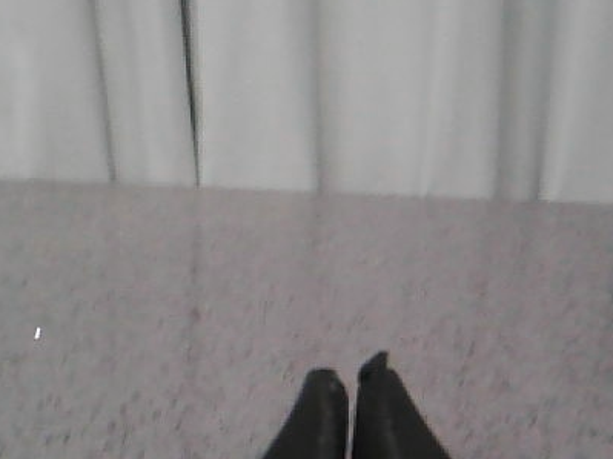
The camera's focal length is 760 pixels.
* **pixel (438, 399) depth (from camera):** 14.2 in
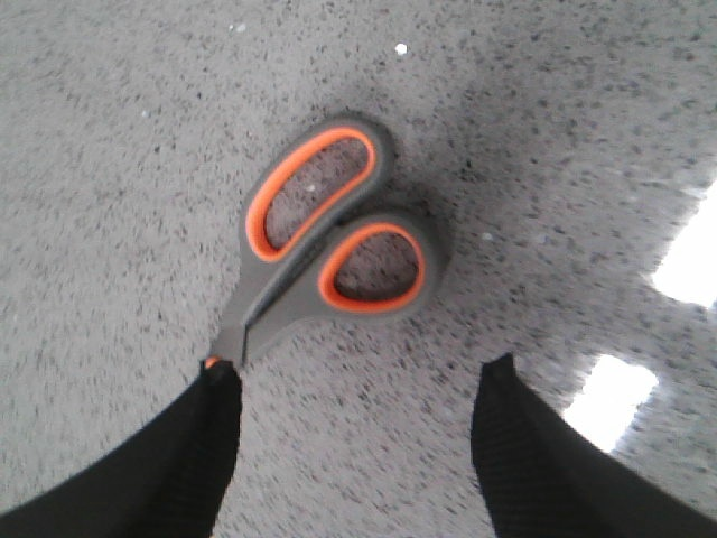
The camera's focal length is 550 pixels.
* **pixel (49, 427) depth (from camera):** 10.7 in
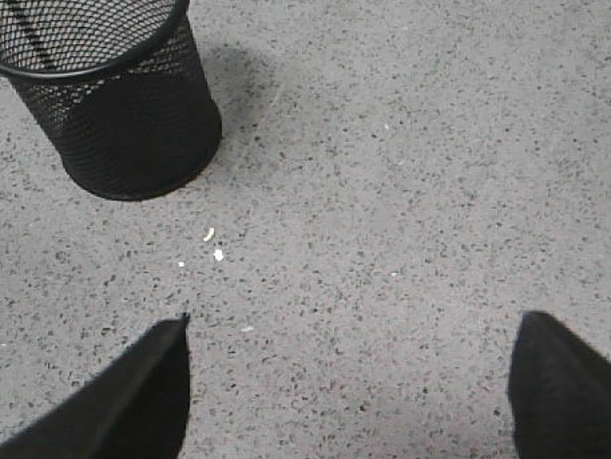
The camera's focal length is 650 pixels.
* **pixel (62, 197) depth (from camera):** 13.3 in
